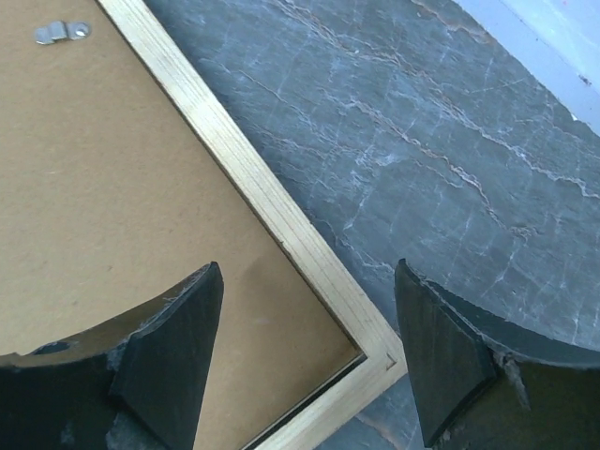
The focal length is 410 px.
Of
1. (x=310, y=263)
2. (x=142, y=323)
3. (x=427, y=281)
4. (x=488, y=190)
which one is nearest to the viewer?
(x=142, y=323)

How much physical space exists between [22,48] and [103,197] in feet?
0.256

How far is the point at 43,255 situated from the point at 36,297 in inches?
0.72

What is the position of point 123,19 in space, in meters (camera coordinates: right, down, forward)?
(-0.075, -0.087, 0.173)

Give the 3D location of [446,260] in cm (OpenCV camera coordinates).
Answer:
(7.0, 1.7, 19.1)

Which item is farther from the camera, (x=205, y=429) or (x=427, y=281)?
(x=205, y=429)

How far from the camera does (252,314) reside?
179 millimetres

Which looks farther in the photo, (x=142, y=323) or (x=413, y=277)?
(x=413, y=277)

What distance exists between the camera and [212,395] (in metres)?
0.176

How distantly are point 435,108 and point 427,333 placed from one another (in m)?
0.129

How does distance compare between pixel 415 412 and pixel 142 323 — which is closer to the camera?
pixel 142 323

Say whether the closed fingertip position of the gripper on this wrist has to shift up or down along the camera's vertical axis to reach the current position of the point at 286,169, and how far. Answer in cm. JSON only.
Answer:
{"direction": "up", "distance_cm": 4.3}

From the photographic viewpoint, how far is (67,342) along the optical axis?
0.081 m

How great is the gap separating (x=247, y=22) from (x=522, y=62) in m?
0.139

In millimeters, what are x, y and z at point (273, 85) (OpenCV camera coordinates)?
(-13, -66, 194)

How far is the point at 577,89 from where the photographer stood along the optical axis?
20.1cm

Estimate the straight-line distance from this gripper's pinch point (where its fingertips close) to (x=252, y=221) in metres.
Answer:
0.045

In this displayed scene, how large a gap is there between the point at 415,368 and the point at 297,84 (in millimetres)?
138

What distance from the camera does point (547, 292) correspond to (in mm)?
193

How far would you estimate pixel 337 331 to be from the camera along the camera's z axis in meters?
0.181

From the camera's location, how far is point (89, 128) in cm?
18.3

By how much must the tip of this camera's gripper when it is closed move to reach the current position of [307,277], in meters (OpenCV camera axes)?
(0.000, 0.004, 0.019)

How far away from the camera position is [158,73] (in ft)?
0.556

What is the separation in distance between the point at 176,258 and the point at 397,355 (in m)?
0.104

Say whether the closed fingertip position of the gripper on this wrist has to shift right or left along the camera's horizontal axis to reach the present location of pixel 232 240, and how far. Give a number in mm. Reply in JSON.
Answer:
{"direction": "left", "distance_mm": 33}

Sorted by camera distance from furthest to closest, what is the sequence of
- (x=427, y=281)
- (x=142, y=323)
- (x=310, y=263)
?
(x=310, y=263), (x=427, y=281), (x=142, y=323)

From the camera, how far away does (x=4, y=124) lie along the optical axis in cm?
18.2
